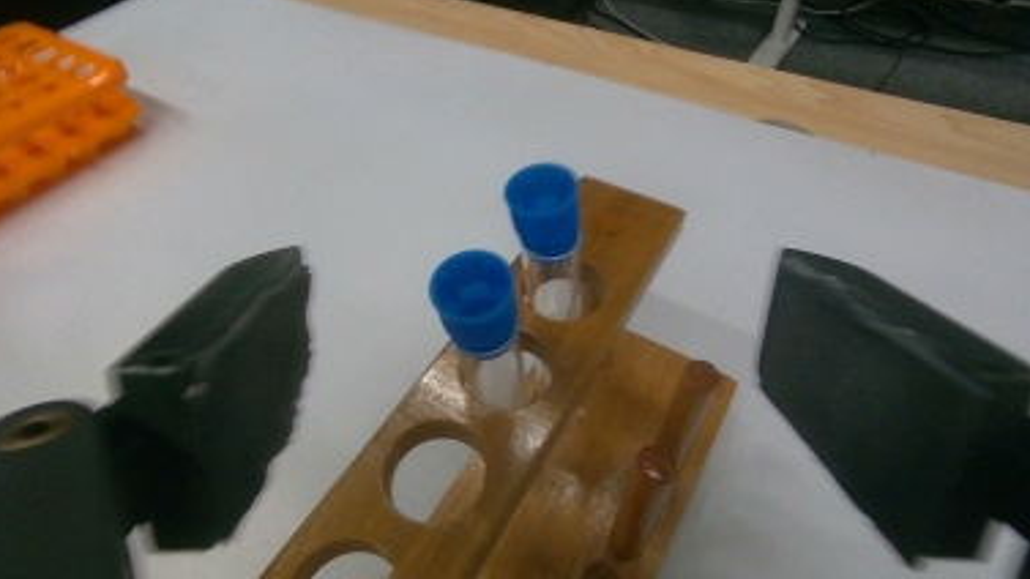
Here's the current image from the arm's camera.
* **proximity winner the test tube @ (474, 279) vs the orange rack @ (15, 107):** test tube
